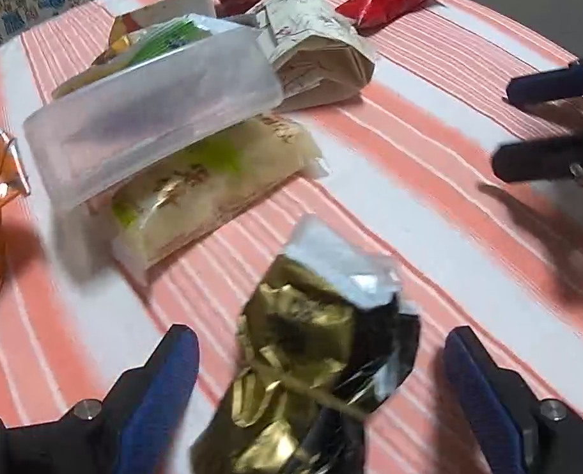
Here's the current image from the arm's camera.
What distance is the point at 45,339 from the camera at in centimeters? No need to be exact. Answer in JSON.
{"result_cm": 13}
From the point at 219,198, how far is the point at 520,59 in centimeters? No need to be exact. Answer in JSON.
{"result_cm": 24}
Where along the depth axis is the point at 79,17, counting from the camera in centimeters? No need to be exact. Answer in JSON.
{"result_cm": 29}
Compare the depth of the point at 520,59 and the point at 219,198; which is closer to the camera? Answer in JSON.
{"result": "point at 219,198"}
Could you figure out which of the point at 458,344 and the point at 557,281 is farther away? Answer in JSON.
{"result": "point at 557,281"}
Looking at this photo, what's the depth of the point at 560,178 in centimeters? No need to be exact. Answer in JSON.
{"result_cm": 12}
